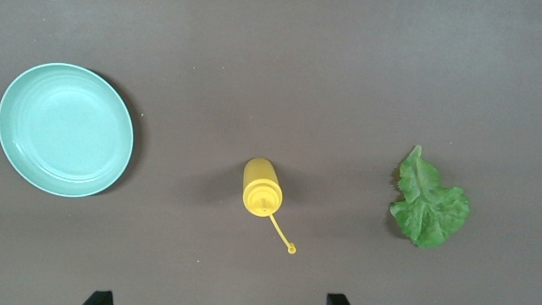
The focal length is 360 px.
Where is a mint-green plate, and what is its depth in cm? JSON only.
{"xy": [64, 125], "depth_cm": 54.8}
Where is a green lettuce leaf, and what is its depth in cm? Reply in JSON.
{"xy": [433, 210], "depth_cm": 57.3}
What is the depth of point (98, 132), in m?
0.550
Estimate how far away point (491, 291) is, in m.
0.627
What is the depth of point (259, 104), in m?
0.547
